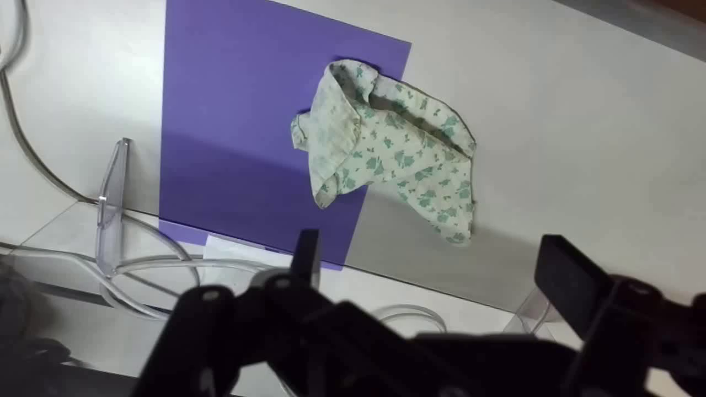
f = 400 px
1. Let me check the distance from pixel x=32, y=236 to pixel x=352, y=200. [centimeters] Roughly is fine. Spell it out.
forty-three centimetres
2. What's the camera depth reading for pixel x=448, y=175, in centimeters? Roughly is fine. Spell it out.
fifty-one centimetres
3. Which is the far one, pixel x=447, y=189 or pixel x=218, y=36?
pixel x=447, y=189
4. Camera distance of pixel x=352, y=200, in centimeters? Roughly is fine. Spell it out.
fifty-four centimetres
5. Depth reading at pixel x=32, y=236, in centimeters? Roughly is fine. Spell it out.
fifty-five centimetres
